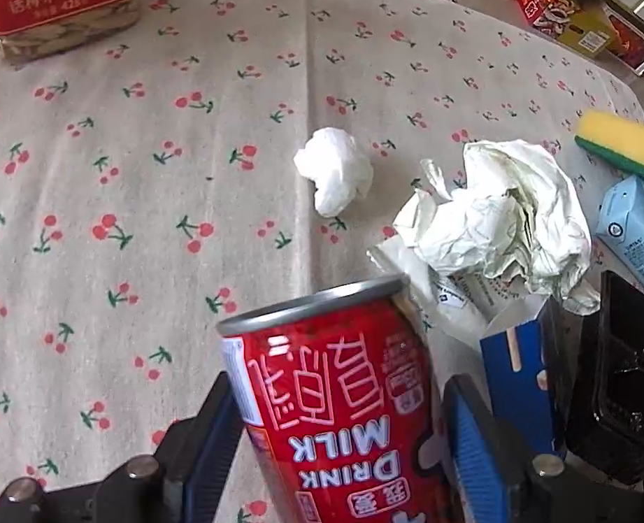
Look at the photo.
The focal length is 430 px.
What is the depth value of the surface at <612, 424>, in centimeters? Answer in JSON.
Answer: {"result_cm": 12}
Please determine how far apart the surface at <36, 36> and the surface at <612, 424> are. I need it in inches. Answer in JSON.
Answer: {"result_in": 12}
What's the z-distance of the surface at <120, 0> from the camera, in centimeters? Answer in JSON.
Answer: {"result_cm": 18}
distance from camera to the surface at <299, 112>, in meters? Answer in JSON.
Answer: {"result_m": 0.21}
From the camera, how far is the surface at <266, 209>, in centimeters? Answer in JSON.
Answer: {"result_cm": 18}
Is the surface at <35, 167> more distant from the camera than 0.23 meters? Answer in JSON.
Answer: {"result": false}
